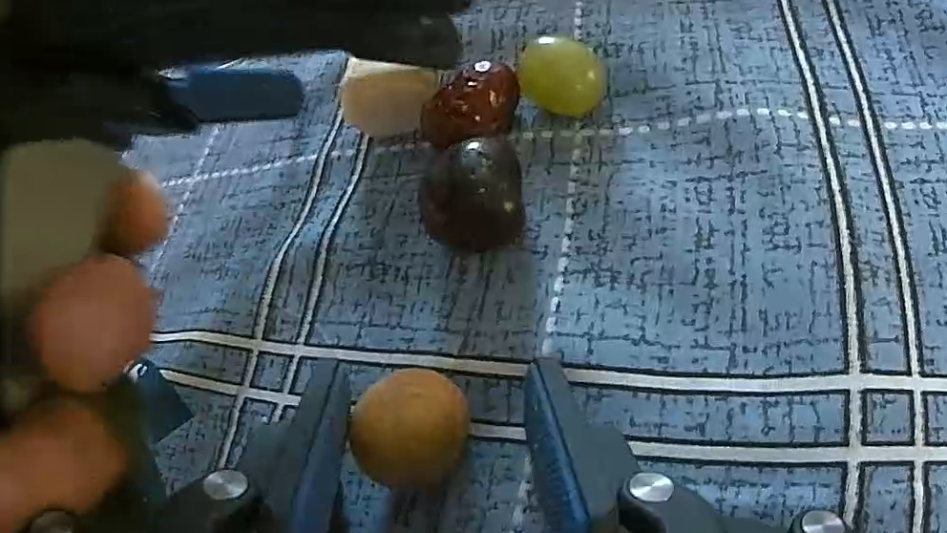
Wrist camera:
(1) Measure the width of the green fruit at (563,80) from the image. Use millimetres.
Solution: ~25 millimetres
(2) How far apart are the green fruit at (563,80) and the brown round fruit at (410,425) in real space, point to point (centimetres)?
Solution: ~9.6 centimetres
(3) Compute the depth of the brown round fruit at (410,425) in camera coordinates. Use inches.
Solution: ~4.5 inches
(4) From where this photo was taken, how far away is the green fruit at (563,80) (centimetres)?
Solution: ~15.2 centimetres
